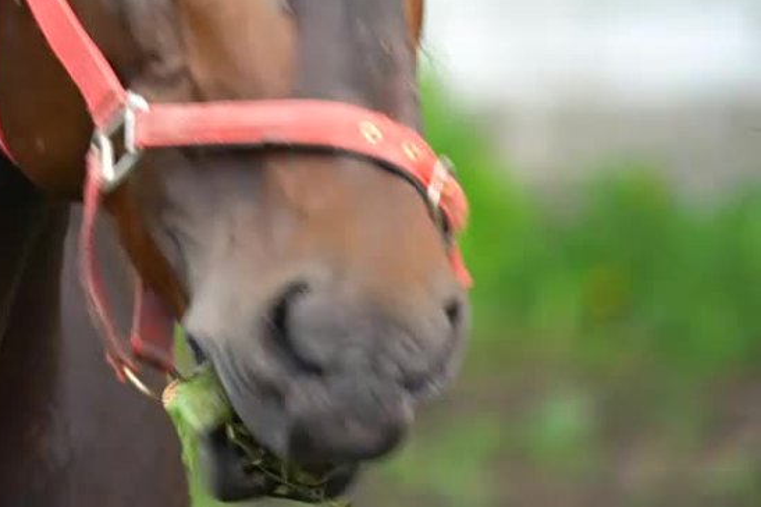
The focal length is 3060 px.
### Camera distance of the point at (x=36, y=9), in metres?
I'd say 1.763 m.

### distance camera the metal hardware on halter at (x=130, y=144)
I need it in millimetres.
1723 mm or so.

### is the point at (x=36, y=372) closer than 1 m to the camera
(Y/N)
N

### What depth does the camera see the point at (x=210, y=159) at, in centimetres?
About 170.0 cm from the camera.

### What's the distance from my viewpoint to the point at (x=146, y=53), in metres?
Roughly 1.721 m.

